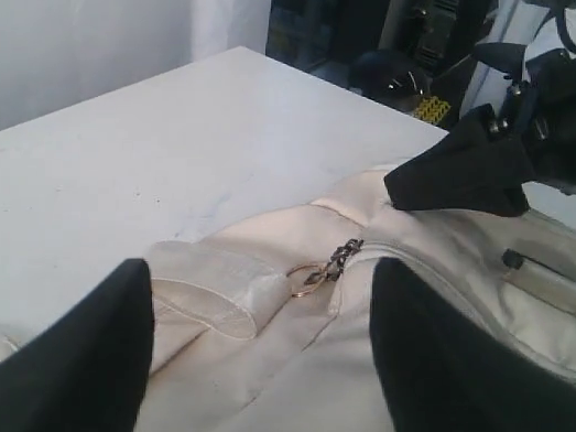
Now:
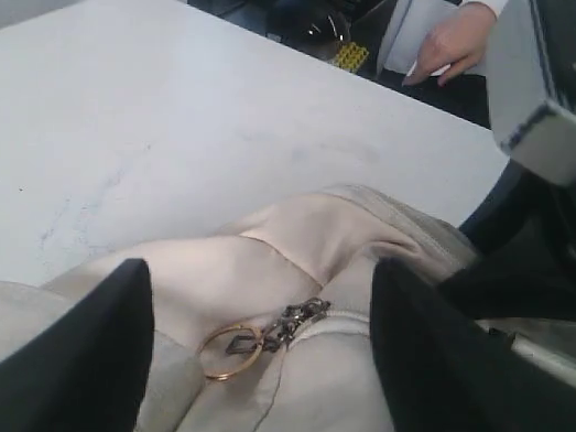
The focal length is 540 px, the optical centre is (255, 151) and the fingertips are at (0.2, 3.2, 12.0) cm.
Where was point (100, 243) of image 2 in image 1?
[217, 229]
